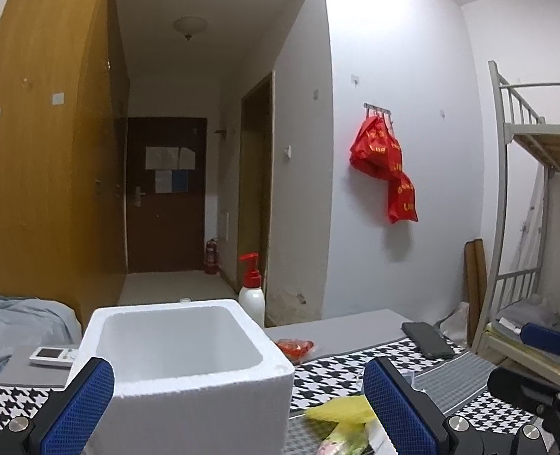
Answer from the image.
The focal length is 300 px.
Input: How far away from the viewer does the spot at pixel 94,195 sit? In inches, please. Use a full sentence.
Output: Along the camera's viewing axis, the spot at pixel 94,195 is 65.9 in out.
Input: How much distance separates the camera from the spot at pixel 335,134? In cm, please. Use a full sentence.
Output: The camera is separated from the spot at pixel 335,134 by 152.1 cm.
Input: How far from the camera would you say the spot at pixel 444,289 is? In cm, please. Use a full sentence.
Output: Looking through the camera, the spot at pixel 444,289 is about 205.1 cm away.
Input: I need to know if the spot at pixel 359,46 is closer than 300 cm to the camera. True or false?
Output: true
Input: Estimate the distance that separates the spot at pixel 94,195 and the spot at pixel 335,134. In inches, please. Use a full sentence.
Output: Taking depth into account, the spot at pixel 94,195 and the spot at pixel 335,134 are 58.8 in apart.
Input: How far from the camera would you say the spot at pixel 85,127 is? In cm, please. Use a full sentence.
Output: From where the picture was taken, the spot at pixel 85,127 is about 133.4 cm away.
